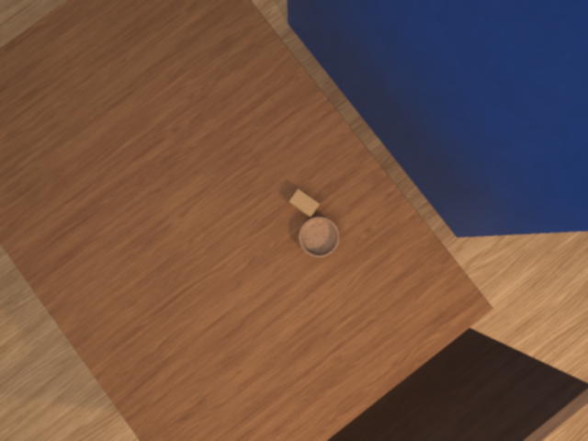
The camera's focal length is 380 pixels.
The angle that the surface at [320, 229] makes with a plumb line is 90°.
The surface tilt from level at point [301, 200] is 0°.
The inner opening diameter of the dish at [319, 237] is 81 millimeters.
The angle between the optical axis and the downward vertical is 4°.
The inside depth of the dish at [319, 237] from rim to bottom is 17 millimeters.
